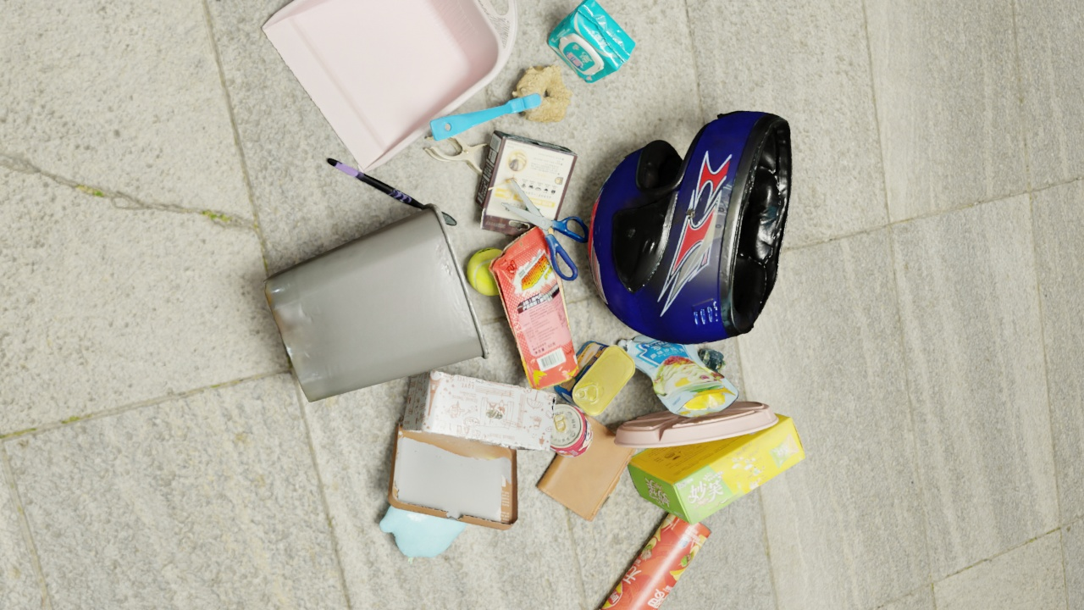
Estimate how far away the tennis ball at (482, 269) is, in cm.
105.9
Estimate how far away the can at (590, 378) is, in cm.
111.3
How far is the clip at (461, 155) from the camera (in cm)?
105.2
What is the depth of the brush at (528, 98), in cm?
101.6
